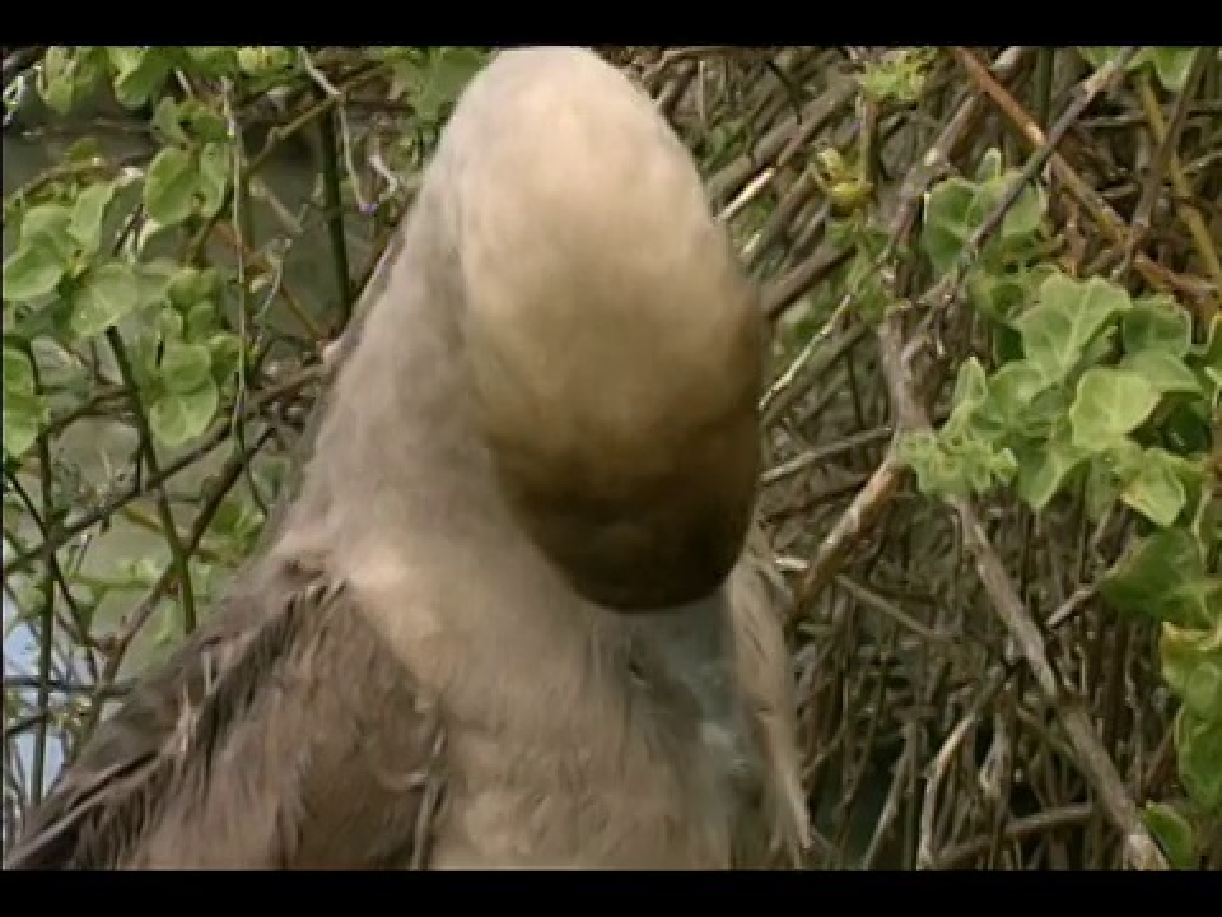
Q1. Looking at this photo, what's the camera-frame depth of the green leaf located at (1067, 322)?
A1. 88.8 centimetres

